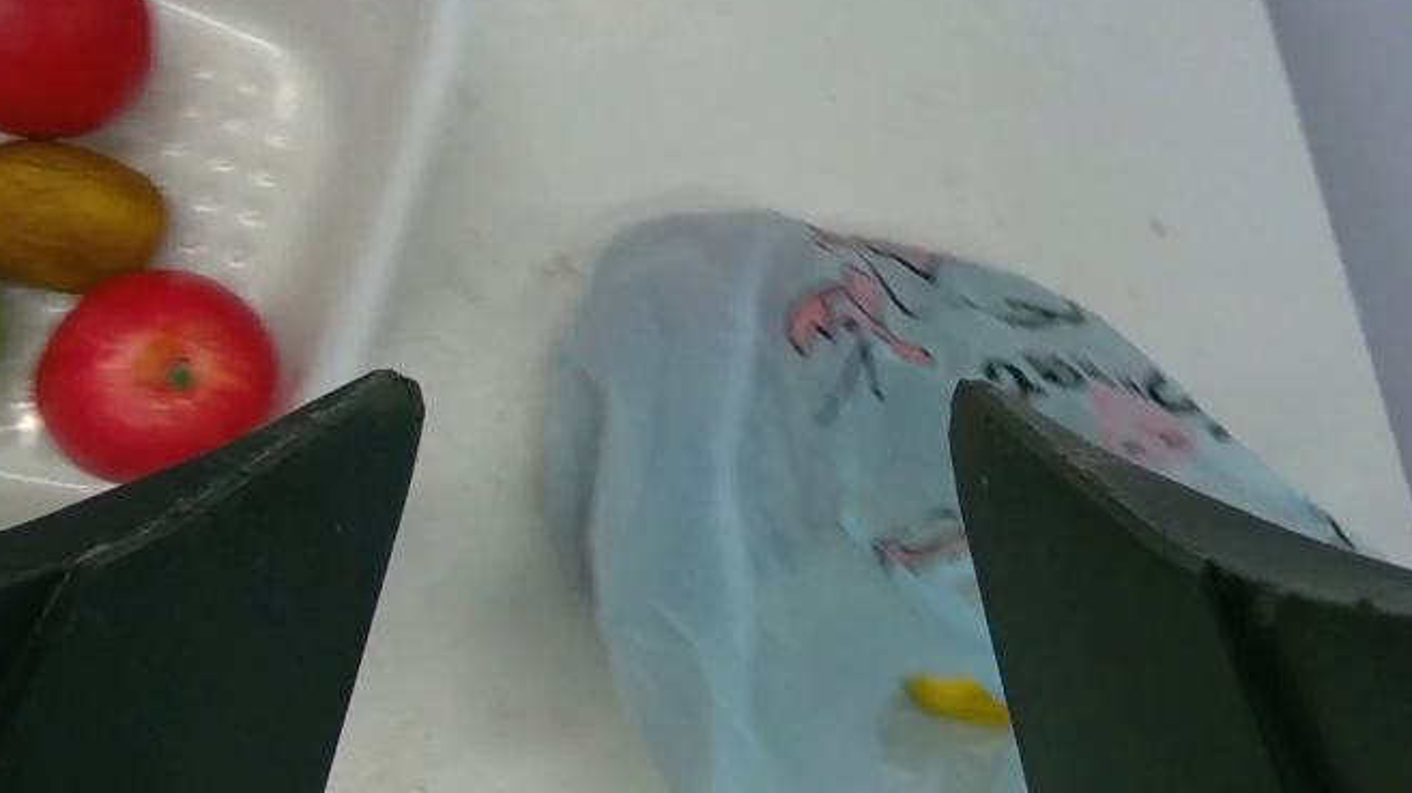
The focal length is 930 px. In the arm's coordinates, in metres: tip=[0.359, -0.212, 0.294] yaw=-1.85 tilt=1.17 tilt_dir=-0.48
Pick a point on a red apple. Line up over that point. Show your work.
Red apple: pixel (155, 372)
Spot straight below the gripper: (425, 467)
Gap right in the image ≈ -0.097 m
Gap up in the image ≈ 0.023 m
Image right, in the arm's axes = (cos(yaw), sin(yaw)) = (cos(-1.85), sin(-1.85)) = (-0.276, -0.961)
Image up, in the arm's axes = (-sin(yaw), cos(yaw)) = (0.961, -0.276)
Move = gap right × image right + gap up × image up = -0.097 × (-0.276, -0.961) + 0.023 × (0.961, -0.276) = (0.049, 0.087) m
New position = tip + move = (0.359, -0.212) + (0.049, 0.087) = (0.408, -0.125) m
Length of the move = √(0.049² + 0.087²) = 0.100 m
Lined up already (within 0.02 m)? 0.100 ≥ 0.02, so no
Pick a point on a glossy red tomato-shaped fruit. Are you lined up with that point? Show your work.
Glossy red tomato-shaped fruit: pixel (11, 31)
Spot straight below the gripper: (425, 467)
Gap right in the image ≈ -0.153 m
Gap up in the image ≈ 0.131 m
Image right, in the arm's axes = (cos(yaw), sin(yaw)) = (cos(-1.85), sin(-1.85)) = (-0.276, -0.961)
Image up, in the arm's axes = (-sin(yaw), cos(yaw)) = (0.961, -0.276)
Move = gap right × image right + gap up × image up = -0.153 × (-0.276, -0.961) + 0.131 × (0.961, -0.276) = (0.168, 0.111) m
New position = tip + move = (0.359, -0.212) + (0.168, 0.111) = (0.527, -0.101) m
Length of the move = √(0.168² + 0.111²) = 0.201 m
Lined up (within 0.02 m)? 0.201 ≥ 0.02, so no
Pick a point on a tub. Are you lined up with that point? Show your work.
Tub: pixel (420, 20)
Spot straight below the gripper: (425, 467)
Gap right in the image ≈ -0.032 m
Gap up in the image ≈ 0.131 m
Image right, in the arm's axes = (cos(yaw), sin(yaw)) = (cos(-1.85), sin(-1.85)) = (-0.276, -0.961)
Image up, in the arm's axes = (-sin(yaw), cos(yaw)) = (0.961, -0.276)
Move = gap right × image right + gap up × image up = -0.032 × (-0.276, -0.961) + 0.131 × (0.961, -0.276) = (0.135, -0.005) m
New position = tip + move = (0.359, -0.212) + (0.135, -0.005) = (0.494, -0.217) m
Length of the move = √(0.135² + (-0.005)²) = 0.135 m
Lined up (within 0.02 m)? 0.135 ≥ 0.02, so no
